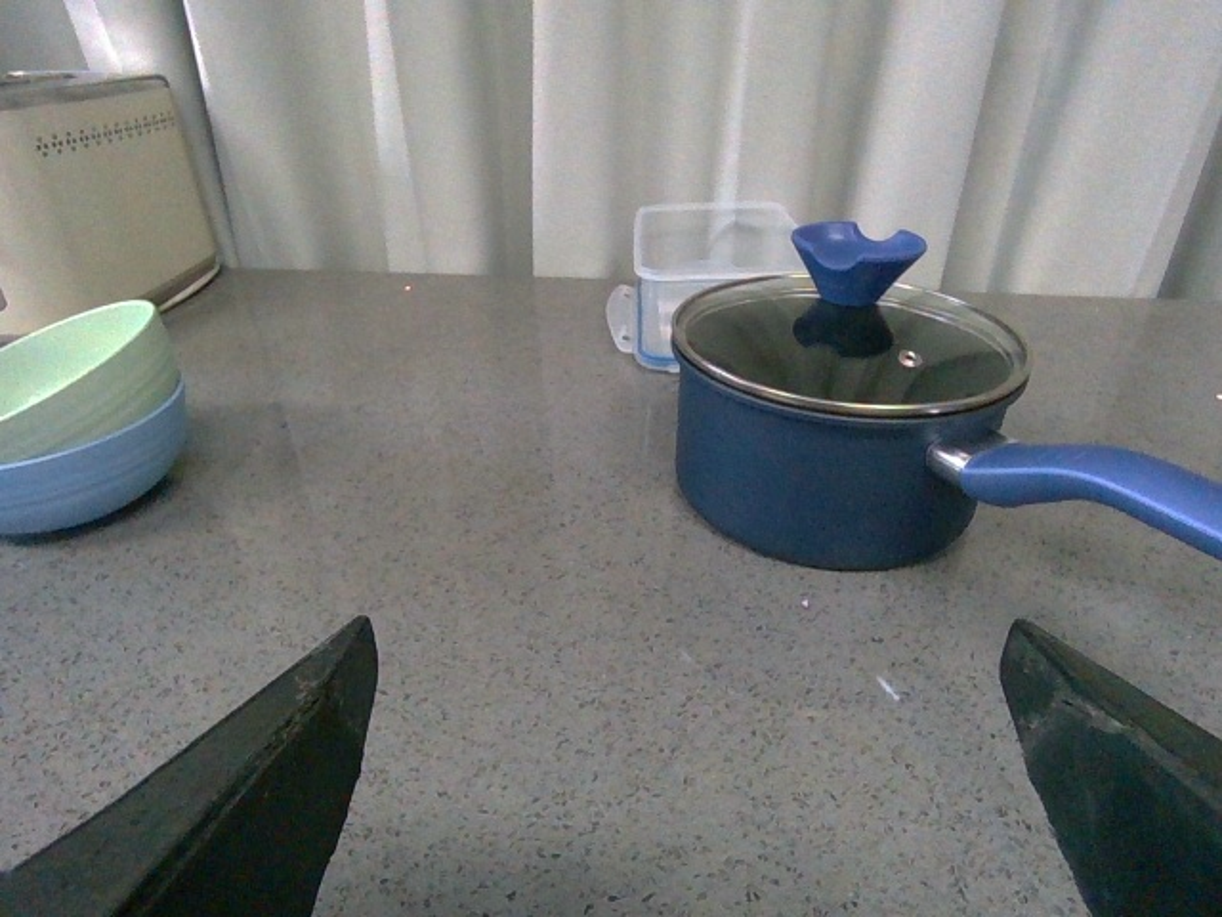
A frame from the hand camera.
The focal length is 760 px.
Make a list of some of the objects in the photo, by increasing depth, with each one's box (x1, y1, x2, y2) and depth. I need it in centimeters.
- blue pot: [672, 277, 1222, 569], 31.3 cm
- light green bowl: [0, 300, 179, 462], 34.5 cm
- blue bowl: [0, 378, 187, 537], 35.9 cm
- beige toaster: [0, 73, 220, 338], 58.6 cm
- clear plastic container: [607, 203, 804, 373], 72.6 cm

